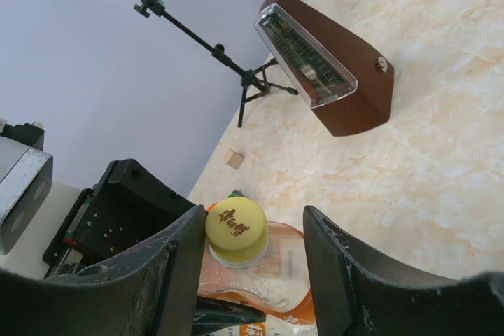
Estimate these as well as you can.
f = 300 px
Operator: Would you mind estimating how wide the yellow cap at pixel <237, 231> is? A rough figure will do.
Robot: 3 centimetres
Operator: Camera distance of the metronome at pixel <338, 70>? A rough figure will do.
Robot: 36 centimetres
